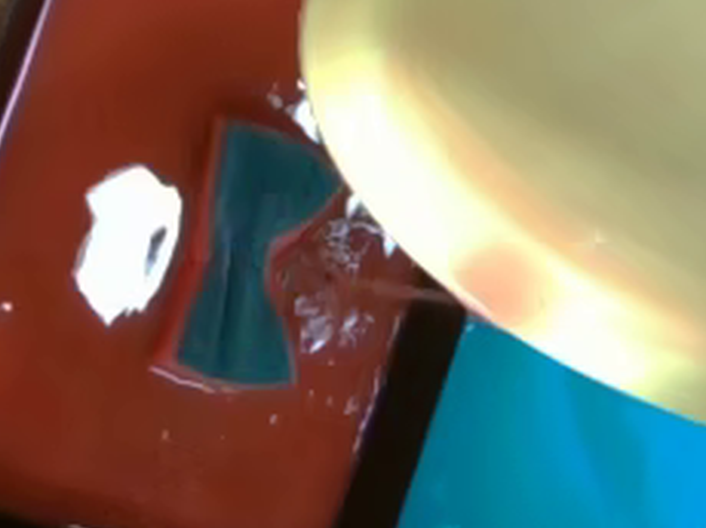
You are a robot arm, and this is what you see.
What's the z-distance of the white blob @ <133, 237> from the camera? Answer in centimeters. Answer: 36.4
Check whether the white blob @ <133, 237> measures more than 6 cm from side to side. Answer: nope
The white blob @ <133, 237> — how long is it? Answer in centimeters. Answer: 5.7
